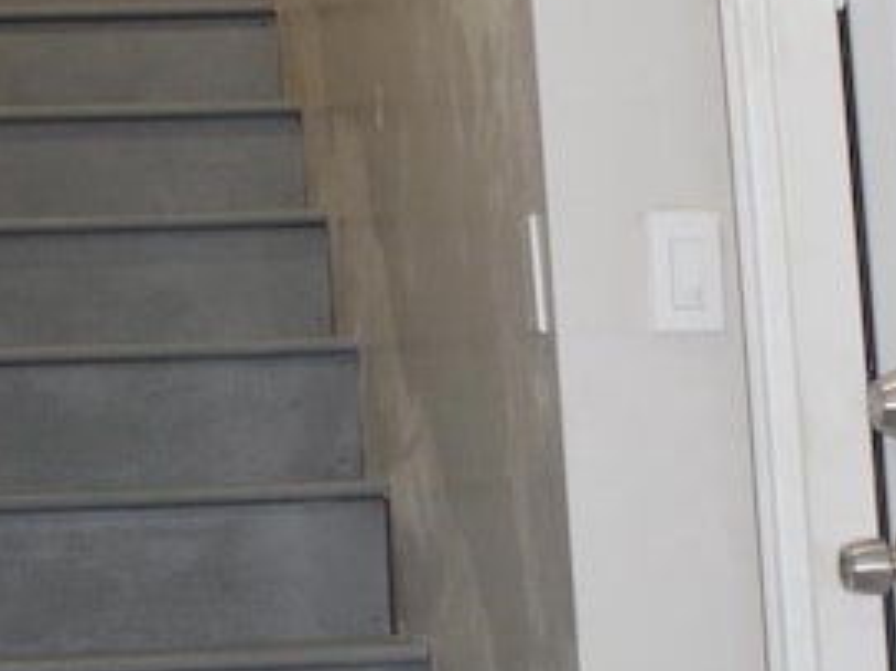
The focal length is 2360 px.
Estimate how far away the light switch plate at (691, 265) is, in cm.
209.8
